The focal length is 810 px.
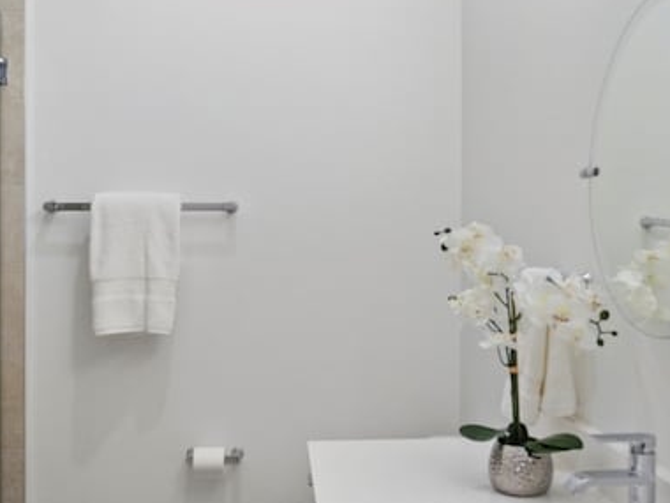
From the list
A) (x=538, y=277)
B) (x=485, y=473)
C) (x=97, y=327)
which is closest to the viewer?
(x=538, y=277)

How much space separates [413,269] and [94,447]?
1.14 m

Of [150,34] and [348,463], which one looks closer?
[348,463]

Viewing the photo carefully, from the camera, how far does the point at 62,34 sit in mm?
2481

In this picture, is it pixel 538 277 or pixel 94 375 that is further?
pixel 94 375

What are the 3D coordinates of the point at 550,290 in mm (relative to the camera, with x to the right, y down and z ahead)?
(355, 64, 1323)

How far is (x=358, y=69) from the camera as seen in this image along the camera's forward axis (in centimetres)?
256

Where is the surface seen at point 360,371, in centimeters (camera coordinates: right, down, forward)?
(8, 38, 258)

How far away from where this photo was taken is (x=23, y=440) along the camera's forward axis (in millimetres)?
2479

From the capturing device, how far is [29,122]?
2474 mm

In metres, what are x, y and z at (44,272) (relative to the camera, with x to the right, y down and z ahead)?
(-0.89, 0.06, 2.49)

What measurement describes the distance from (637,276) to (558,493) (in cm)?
46

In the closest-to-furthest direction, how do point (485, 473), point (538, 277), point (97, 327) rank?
point (538, 277) → point (485, 473) → point (97, 327)

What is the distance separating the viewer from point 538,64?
1874 mm

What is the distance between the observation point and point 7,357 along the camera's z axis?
2.47 metres

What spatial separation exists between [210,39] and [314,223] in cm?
66

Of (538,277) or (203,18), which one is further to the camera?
(203,18)

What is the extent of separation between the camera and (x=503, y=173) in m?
2.14

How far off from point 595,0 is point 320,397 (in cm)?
149

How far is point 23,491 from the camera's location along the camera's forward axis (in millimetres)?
2488

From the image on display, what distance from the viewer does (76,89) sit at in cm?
248

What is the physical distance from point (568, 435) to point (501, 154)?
93 centimetres

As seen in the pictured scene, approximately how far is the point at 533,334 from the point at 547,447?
0.78 feet
